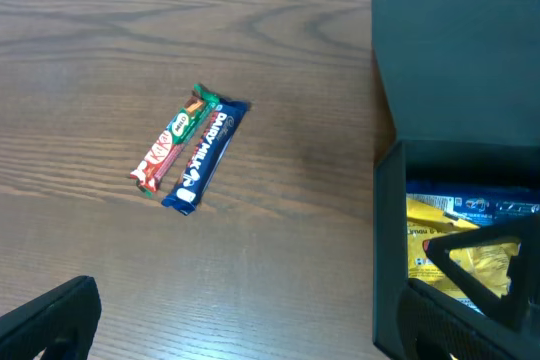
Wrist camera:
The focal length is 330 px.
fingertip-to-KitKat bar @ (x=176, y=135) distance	30.2 centimeters.
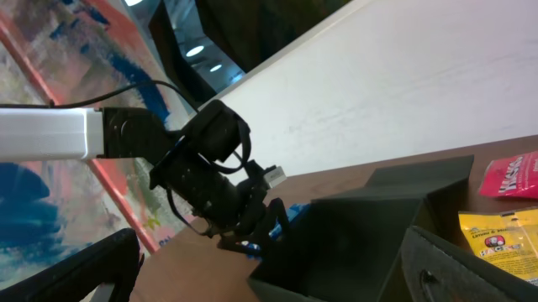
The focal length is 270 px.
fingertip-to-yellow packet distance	32.9 centimeters.
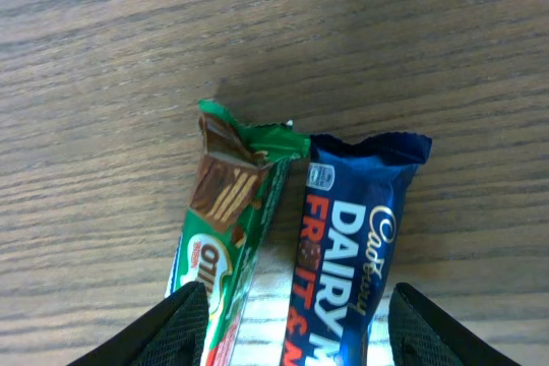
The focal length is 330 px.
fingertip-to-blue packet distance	4.2 centimeters.
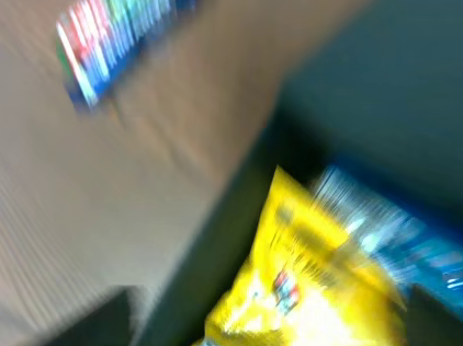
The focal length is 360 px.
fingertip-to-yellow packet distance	7.9 centimeters.
